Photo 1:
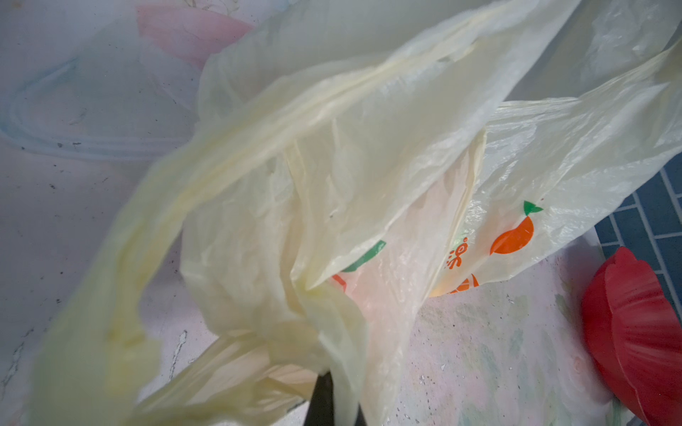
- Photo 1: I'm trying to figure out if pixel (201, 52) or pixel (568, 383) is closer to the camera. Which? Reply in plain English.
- Looking at pixel (201, 52) and pixel (568, 383), the camera sits closer to pixel (201, 52).
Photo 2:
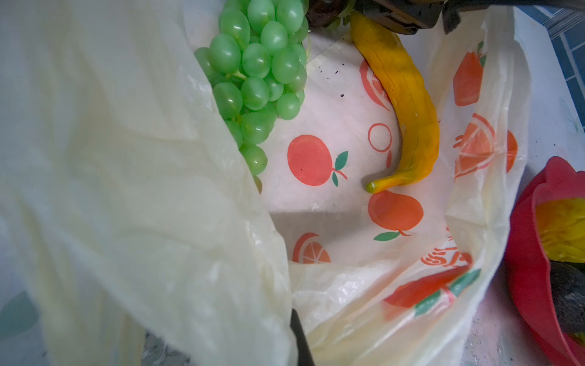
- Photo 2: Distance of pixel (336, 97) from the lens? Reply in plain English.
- In camera coordinates, pixel (336, 97) has a depth of 7.4 in.
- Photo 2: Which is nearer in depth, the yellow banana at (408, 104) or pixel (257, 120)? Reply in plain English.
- The yellow banana at (408, 104) and pixel (257, 120) differ in depth, and the closer of them is pixel (257, 120).
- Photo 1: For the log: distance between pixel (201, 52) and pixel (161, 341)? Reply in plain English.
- The distance separating pixel (201, 52) and pixel (161, 341) is roughly 9.3 in.
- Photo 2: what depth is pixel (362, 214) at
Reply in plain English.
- The distance between the lens and pixel (362, 214) is 6.8 in.
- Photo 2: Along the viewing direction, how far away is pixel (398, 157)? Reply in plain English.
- The distance from the camera to pixel (398, 157) comes out to 7.8 in.
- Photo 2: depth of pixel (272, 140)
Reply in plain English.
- The distance between the lens and pixel (272, 140) is 6.3 in.
